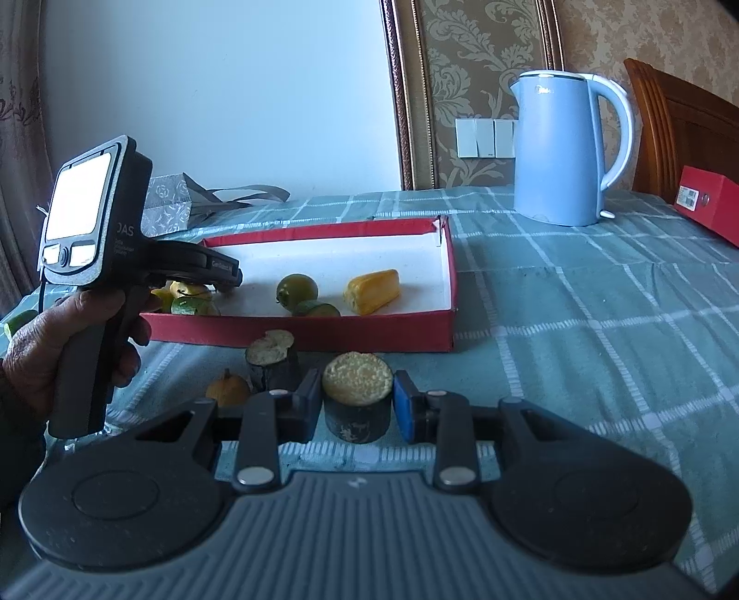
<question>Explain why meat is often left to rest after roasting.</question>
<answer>Resting helps the meat keep its juices when it is cut.</answer>
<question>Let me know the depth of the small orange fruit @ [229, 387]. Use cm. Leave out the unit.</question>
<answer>19.4</answer>
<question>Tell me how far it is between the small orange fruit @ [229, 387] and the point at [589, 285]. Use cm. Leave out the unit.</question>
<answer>32.5</answer>
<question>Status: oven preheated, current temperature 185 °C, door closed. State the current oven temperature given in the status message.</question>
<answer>The current oven temperature is 185 °C.</answer>
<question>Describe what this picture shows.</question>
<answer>A gripper reaches over a table with a checked blue-green cloth, where a red-edged white box holds some produce, a light blue kettle stands behind, and a hand on the left holds another gripping device.</answer>
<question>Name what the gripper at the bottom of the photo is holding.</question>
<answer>A dark cylindrical piece with a pale top</answer>
